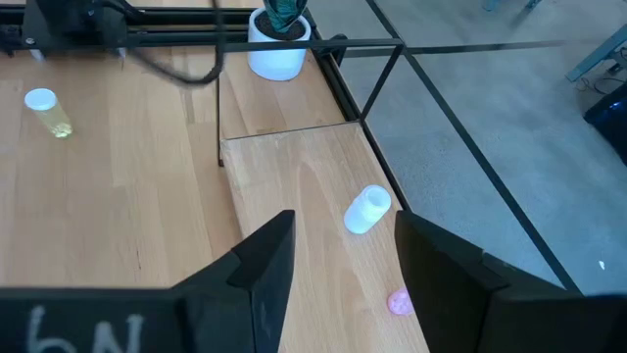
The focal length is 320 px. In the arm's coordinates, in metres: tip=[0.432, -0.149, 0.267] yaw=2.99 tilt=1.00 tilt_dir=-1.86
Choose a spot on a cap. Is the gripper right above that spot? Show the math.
Cap: at (40, 99)
Going straight down, the gripper lands at: (265, 343)
Error right in the image ≈ -0.275 m
Error up in the image ≈ 0.218 m
Image right, in the arm's axes = (cos(yaw), sin(yaw)) = (cos(2.99), sin(2.99)) = (-0.989, 0.151)
Image up, in the arm's axes = (-sin(yaw), cos(yaw)) = (-0.151, -0.989)
Move = error right · image right + error up · image up = -0.275 · (-0.989, 0.151) + 0.218 · (-0.151, -0.989) = (0.239, -0.257) m
Goal = tip + move = (0.432, -0.149) + (0.239, -0.257) = (0.671, -0.406) m
Length of the move = √(0.239² + (-0.257)²) = 0.351 m
Lined up (within 0.02 m)? 0.351 ≥ 0.02, so no
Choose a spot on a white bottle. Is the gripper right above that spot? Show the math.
White bottle: at (370, 205)
Going straight down, the gripper lands at: (265, 343)
Error right in the image ≈ 0.086 m
Error up in the image ≈ 0.114 m
Image right, in the arm's axes = (cos(yaw), sin(yaw)) = (cos(2.99), sin(2.99)) = (-0.989, 0.151)
Image up, in the arm's axes = (-sin(yaw), cos(yaw)) = (-0.151, -0.989)
Move = error right · image right + error up · image up = 0.086 · (-0.989, 0.151) + 0.114 · (-0.151, -0.989) = (-0.102, -0.100) m
Goal = tip + move = (0.432, -0.149) + (-0.102, -0.100) = (0.330, -0.249) m
Length of the move = √((-0.102)² + (-0.100)²) = 0.143 m
Lined up (within 0.02 m)? 0.143 ≥ 0.02, so no
